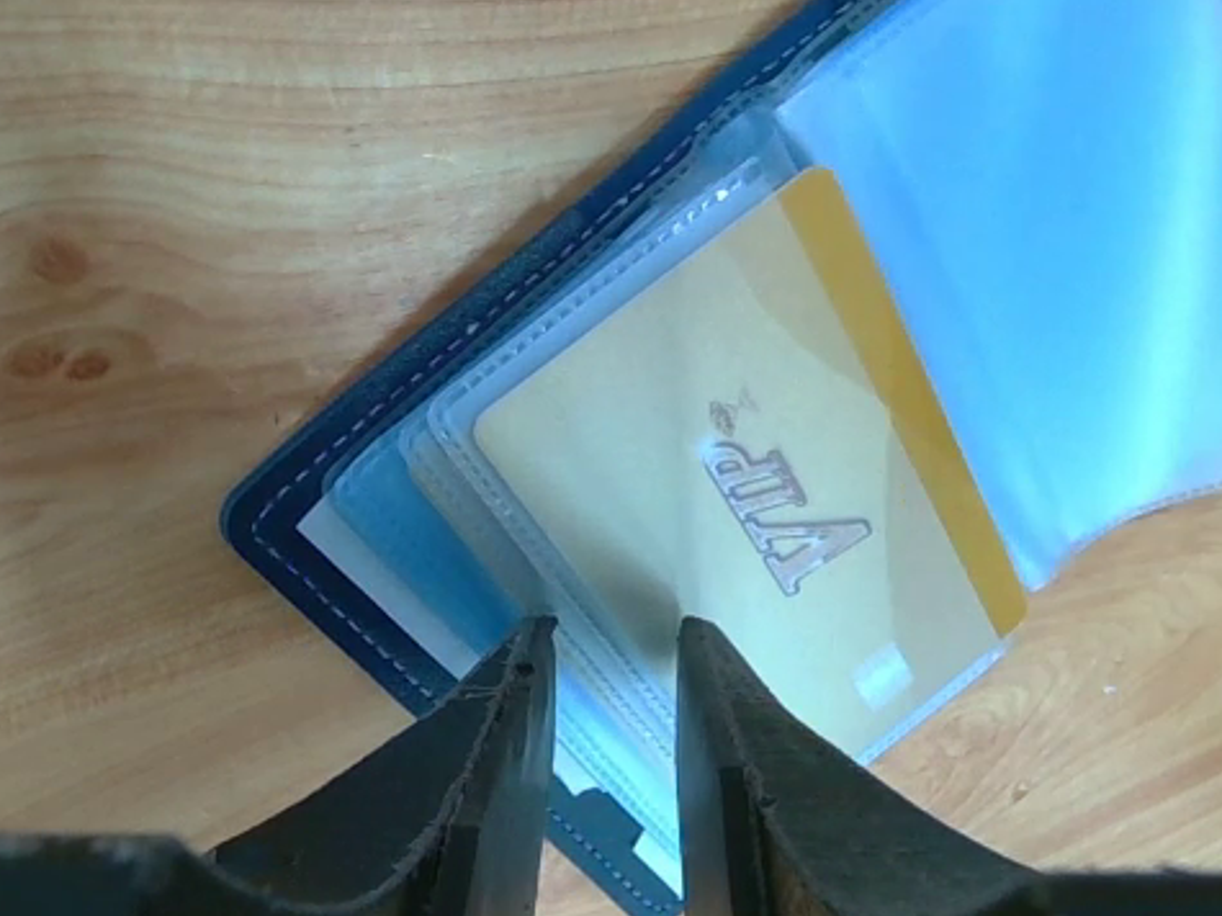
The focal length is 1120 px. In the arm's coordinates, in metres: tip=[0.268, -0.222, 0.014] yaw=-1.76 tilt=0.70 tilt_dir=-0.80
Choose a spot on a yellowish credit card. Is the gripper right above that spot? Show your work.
Yellowish credit card: at (721, 448)
Going straight down, the gripper lands at: (606, 640)
Gap right in the image: about 0.012 m
Gap up in the image: about 0.027 m
Image right, in the arm's axes = (cos(yaw), sin(yaw)) = (cos(-1.76), sin(-1.76)) = (-0.188, -0.982)
Image up, in the arm's axes = (-sin(yaw), cos(yaw)) = (0.982, -0.188)
Move = gap right * image right + gap up * image up = 0.012 * (-0.188, -0.982) + 0.027 * (0.982, -0.188) = (0.024, -0.017) m
New position = tip + move = (0.268, -0.222) + (0.024, -0.017) = (0.292, -0.239) m
Length of the move = sqrt(0.024^2 + (-0.017)^2) = 0.029 m
Lined up (within 0.02 m)? 0.029 >= 0.02, so no
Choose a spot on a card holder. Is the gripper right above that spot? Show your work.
Card holder: at (1025, 81)
Going straight down, the gripper lands at: (606, 640)
Gap right in the image: about 0.055 m
Gap up in the image: about 0.073 m
Image right, in the arm's axes = (cos(yaw), sin(yaw)) = (cos(-1.76), sin(-1.76)) = (-0.188, -0.982)
Image up, in the arm's axes = (-sin(yaw), cos(yaw)) = (0.982, -0.188)
Move = gap right * image right + gap up * image up = 0.055 * (-0.188, -0.982) + 0.073 * (0.982, -0.188) = (0.061, -0.068) m
New position = tip + move = (0.268, -0.222) + (0.061, -0.068) = (0.329, -0.290) m
Length of the move = sqrt(0.061^2 + (-0.068)^2) = 0.091 m
Lined up (within 0.02 m)? 0.091 >= 0.02, so no
